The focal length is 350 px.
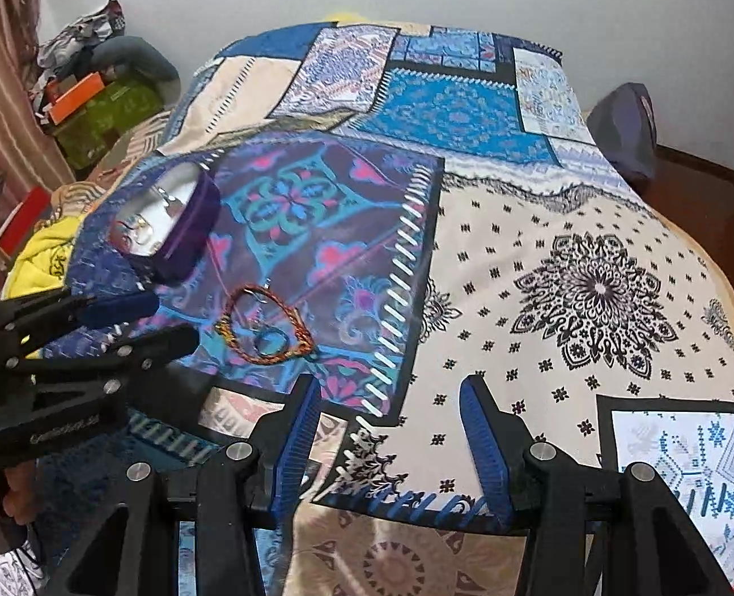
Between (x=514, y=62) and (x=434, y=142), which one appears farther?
(x=514, y=62)

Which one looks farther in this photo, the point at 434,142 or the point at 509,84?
the point at 509,84

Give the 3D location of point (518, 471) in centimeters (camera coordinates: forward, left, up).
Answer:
(6.8, -3.4, -4.0)

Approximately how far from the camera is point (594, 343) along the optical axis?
138mm

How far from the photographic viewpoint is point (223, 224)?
0.826 feet

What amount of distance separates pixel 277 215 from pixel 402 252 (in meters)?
0.093

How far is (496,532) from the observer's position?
0.325 feet

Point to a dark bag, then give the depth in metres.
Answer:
[624, 128], 0.921 metres

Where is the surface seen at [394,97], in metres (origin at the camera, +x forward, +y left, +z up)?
(0.492, -0.041, 0.320)

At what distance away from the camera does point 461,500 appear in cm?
11.4

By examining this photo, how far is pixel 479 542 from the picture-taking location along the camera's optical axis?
100mm

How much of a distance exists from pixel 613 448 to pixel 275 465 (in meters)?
0.120

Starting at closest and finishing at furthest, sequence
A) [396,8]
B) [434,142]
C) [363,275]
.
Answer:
[363,275] → [434,142] → [396,8]

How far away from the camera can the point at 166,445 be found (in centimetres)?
16.8

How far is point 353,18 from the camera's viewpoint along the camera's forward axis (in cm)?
104.7

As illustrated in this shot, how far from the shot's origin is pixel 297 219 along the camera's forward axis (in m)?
0.235

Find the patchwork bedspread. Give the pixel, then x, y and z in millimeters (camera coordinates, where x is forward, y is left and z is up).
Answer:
(568,275), at (169, -110, 12)

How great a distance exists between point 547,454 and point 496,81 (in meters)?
0.606

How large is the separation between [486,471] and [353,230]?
0.581 ft
